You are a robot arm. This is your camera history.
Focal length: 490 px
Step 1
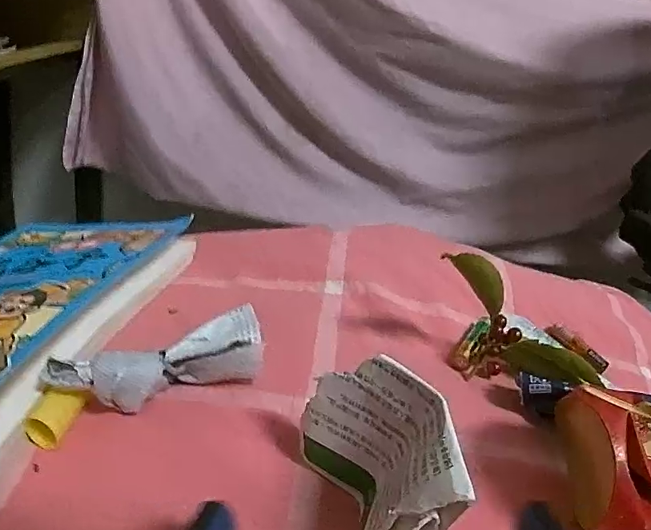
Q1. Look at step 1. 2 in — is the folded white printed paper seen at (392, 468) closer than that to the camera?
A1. No.

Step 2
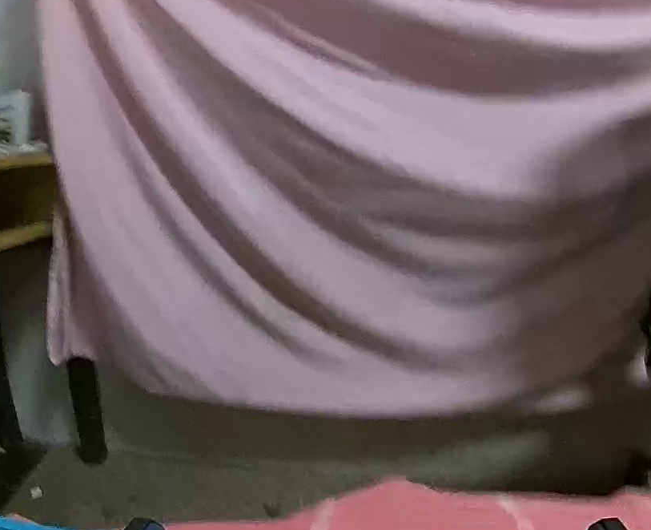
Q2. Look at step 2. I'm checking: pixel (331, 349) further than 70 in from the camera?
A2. No.

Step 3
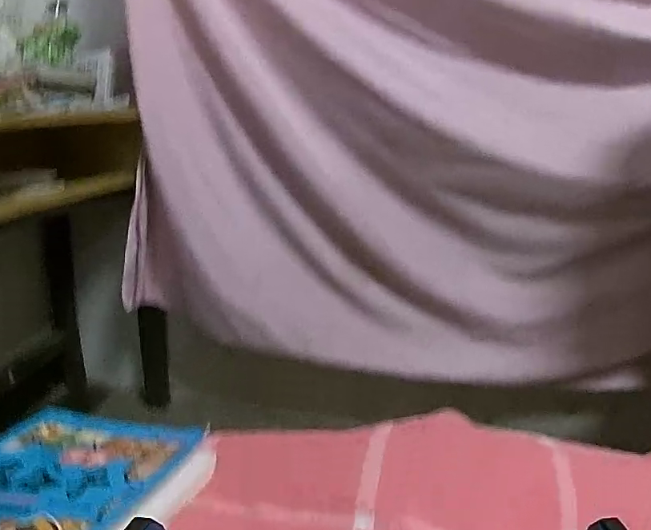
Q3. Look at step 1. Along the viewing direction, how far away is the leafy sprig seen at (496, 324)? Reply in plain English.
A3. The depth is 9.0 in.

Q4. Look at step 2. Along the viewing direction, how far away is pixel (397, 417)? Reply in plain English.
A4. Approximately 36.0 in.

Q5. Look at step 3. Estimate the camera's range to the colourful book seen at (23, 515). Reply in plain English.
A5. 6.7 in, roughly.

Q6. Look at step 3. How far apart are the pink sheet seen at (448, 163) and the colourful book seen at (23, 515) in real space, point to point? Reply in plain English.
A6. It comes to 32.7 in.

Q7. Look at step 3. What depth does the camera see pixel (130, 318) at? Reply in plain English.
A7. 45.6 in from the camera.

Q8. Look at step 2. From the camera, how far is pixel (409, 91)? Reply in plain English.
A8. That's 33.5 in.

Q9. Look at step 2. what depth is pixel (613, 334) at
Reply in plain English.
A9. The depth is 34.1 in.

